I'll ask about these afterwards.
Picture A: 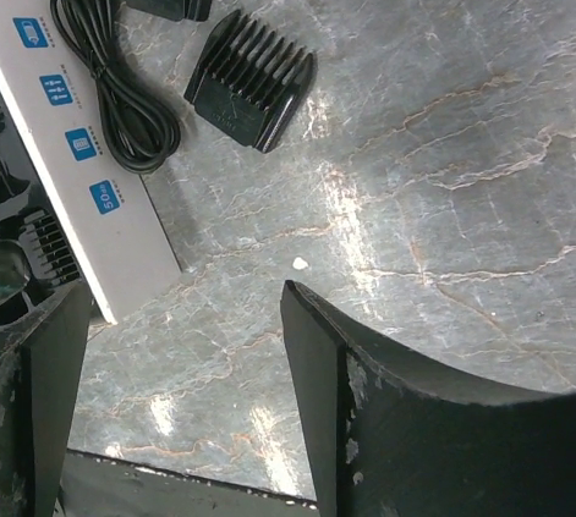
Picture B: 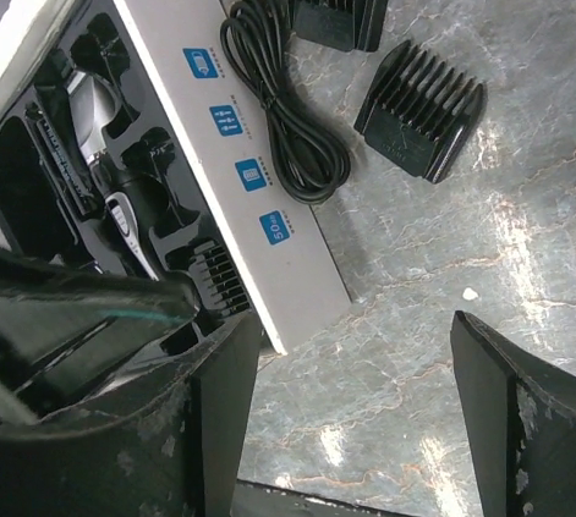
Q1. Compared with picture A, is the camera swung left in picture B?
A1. Yes.

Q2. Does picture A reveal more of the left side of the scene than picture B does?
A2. No.

